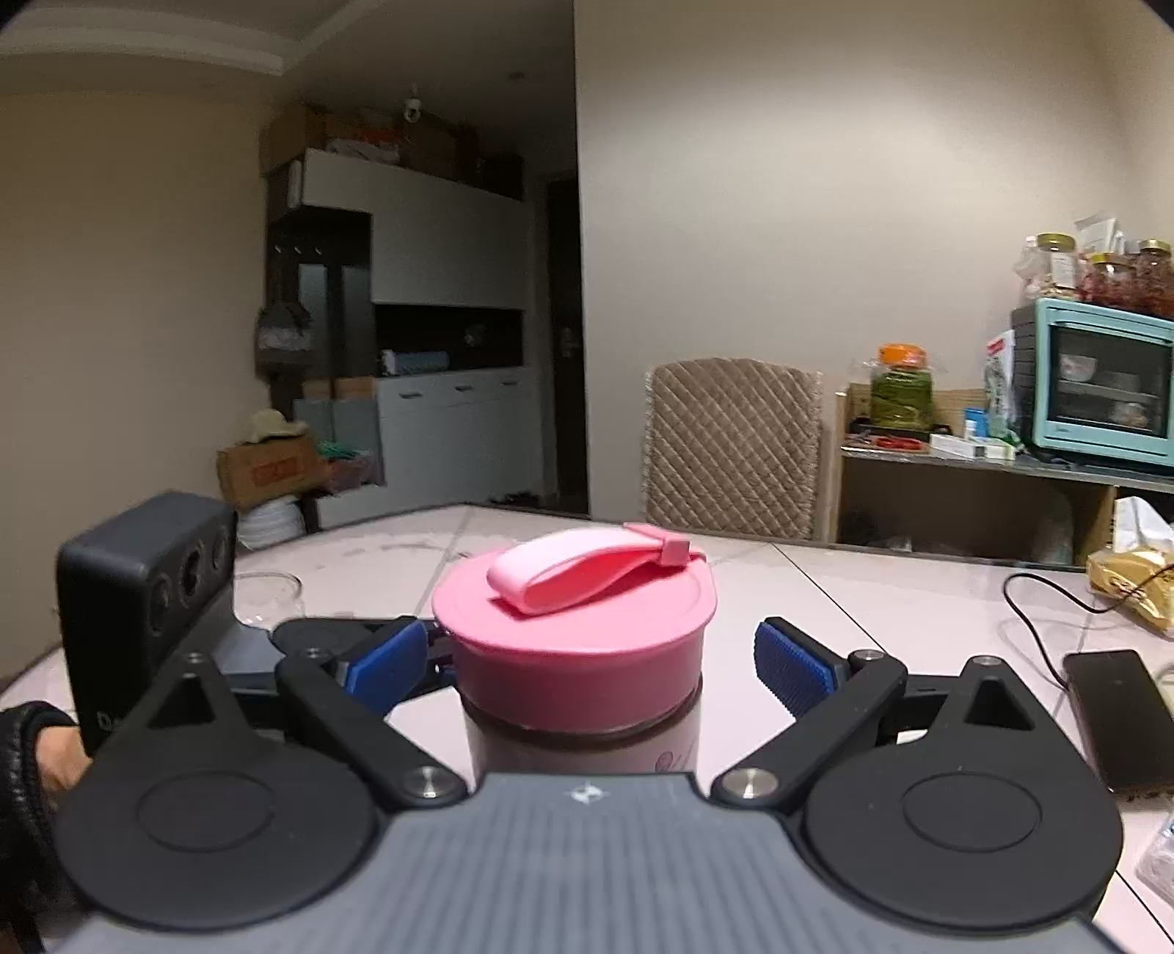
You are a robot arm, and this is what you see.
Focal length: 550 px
The real width of the pink cap at x=577, y=630 is roughly 7.9 centimeters.
Looking through the camera, the pink cap at x=577, y=630 is about 14.5 centimeters away.
